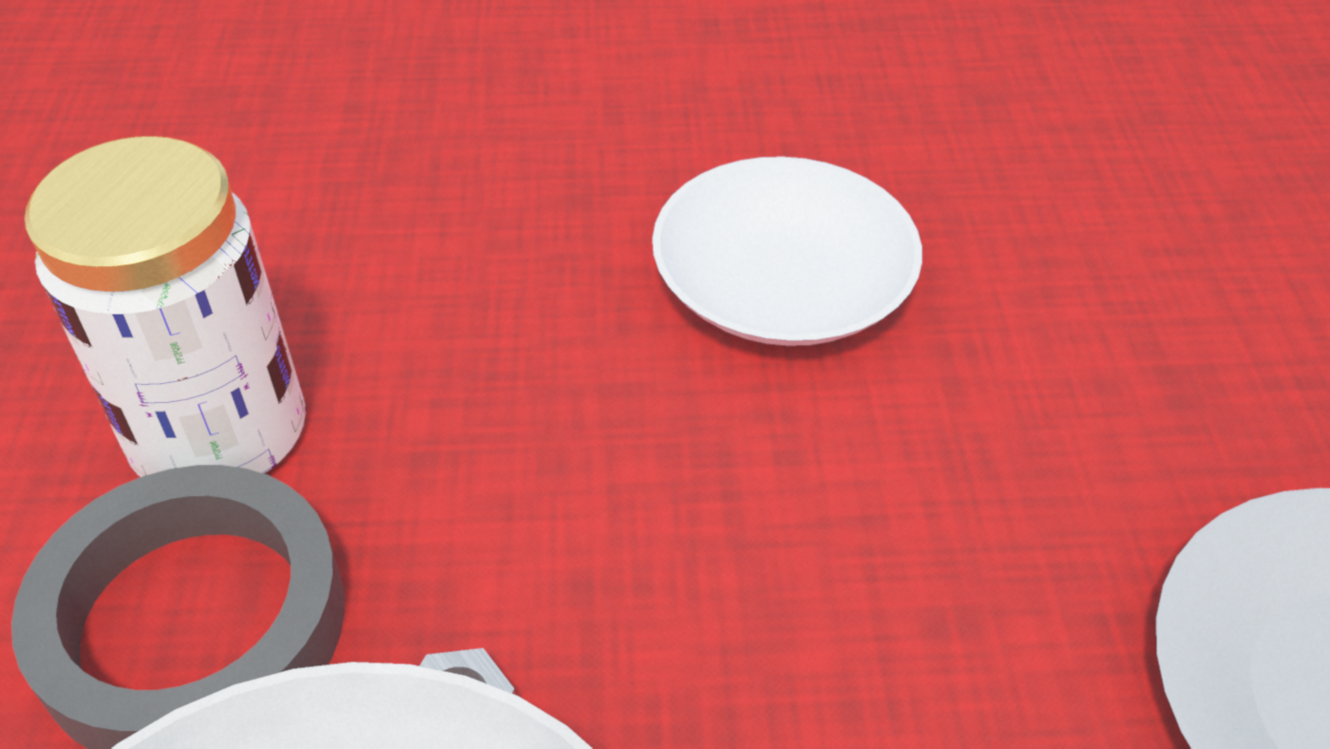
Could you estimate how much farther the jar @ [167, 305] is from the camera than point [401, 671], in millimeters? ~55 millimeters
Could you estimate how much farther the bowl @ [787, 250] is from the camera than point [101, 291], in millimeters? ~166 millimeters
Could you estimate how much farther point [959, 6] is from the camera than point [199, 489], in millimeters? ~254 millimeters
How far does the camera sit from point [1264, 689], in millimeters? ~436 millimeters
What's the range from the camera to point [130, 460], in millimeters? ~484 millimeters
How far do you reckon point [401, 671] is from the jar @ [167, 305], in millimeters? ~145 millimeters
